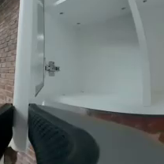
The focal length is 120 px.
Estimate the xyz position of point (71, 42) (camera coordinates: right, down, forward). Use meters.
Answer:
(-0.038, -0.164, 0.513)

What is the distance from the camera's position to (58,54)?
43.6cm

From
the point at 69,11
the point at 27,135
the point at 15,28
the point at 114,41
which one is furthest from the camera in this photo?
the point at 15,28

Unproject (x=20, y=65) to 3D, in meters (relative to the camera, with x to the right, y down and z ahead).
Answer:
(-0.055, -0.014, 0.100)

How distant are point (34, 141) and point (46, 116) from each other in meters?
0.033

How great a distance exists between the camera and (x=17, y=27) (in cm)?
96.8

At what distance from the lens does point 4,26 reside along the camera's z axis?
1110 mm

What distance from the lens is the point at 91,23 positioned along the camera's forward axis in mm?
528

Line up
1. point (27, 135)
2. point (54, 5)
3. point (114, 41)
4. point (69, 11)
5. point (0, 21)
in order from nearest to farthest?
1. point (27, 135)
2. point (54, 5)
3. point (69, 11)
4. point (114, 41)
5. point (0, 21)

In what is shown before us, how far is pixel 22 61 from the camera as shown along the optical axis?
3.93 inches

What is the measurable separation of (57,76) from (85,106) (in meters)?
0.173

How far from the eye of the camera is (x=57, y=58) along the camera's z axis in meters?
0.427

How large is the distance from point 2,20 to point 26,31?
1554 mm

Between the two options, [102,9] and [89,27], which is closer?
[102,9]

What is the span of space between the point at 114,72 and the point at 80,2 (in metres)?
0.296

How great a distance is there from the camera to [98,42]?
0.541 metres

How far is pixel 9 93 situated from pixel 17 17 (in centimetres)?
79.2

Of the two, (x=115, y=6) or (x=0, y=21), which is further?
(x=0, y=21)

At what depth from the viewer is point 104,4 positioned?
1.268ft

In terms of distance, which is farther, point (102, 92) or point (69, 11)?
point (102, 92)

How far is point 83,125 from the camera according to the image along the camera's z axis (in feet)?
0.289

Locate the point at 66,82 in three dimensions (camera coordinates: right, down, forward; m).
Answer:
(-0.057, 0.002, 0.481)

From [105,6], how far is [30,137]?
0.451m
